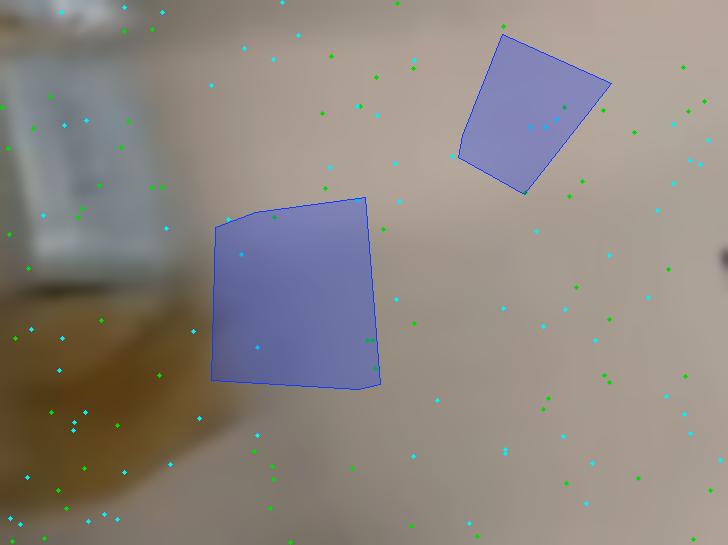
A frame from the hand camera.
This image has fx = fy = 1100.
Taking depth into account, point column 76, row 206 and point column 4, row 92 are 2.5 cm apart.
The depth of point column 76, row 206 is 16.6 cm.
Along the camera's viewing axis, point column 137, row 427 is 16.7 cm out.
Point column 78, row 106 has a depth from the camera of 17.6 cm.
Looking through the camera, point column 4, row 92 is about 17.2 cm away.
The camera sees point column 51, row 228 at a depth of 16.3 cm.
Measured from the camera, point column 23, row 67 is 17.5 cm away.
